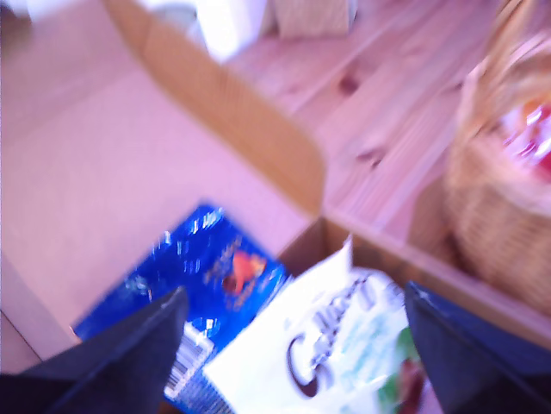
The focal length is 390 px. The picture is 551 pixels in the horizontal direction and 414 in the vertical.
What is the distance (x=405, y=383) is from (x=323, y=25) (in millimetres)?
456

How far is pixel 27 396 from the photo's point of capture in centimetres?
6.4

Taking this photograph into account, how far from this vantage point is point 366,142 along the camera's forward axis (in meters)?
0.35

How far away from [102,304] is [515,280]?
21.3 cm

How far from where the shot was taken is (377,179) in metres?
0.32

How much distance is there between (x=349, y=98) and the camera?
395 mm

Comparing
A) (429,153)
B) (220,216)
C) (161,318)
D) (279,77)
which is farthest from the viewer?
(279,77)

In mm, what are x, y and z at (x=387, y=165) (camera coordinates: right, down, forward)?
(90, -39, 330)

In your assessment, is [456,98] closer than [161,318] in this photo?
No

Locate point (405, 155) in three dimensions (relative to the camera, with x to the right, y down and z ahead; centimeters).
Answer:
(10.6, -4.8, 33.4)

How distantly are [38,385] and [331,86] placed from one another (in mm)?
394

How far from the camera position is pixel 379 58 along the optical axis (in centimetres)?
43.3

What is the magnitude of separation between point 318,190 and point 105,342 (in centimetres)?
16.7

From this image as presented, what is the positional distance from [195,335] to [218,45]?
37.1cm

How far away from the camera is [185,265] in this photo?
0.20 meters

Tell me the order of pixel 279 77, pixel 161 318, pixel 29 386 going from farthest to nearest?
pixel 279 77
pixel 161 318
pixel 29 386

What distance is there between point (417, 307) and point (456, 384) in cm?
2.5

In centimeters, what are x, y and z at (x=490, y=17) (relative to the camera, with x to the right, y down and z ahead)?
(24.2, -22.4, 45.2)

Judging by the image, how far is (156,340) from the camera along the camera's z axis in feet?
0.35

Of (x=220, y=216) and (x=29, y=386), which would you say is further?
(x=220, y=216)

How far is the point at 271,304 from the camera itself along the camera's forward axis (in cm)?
16.7

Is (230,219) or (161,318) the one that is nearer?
(161,318)

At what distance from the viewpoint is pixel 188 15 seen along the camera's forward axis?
15.95 inches
